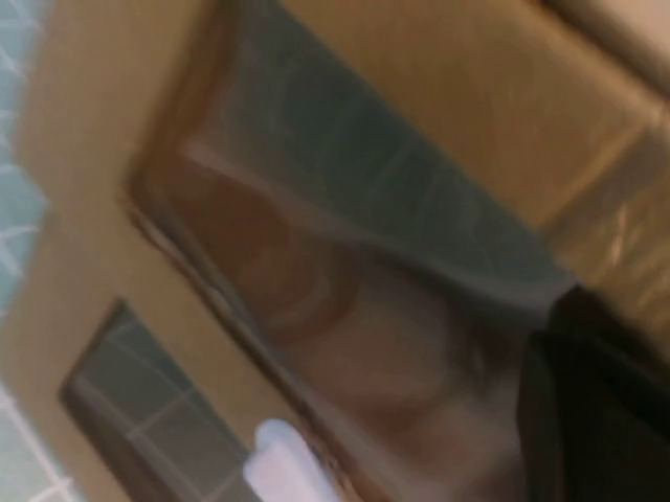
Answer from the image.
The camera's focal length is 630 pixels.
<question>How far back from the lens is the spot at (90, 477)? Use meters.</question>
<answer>Approximately 0.29 meters.</answer>
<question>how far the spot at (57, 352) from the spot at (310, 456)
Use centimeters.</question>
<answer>Approximately 15 centimeters.</answer>
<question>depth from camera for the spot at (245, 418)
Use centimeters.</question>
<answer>Approximately 19 centimeters.</answer>
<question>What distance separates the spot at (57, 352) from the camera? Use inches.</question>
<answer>Approximately 11 inches.</answer>
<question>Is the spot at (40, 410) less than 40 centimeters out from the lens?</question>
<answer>Yes.</answer>
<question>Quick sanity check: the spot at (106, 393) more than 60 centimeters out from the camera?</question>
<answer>No.</answer>
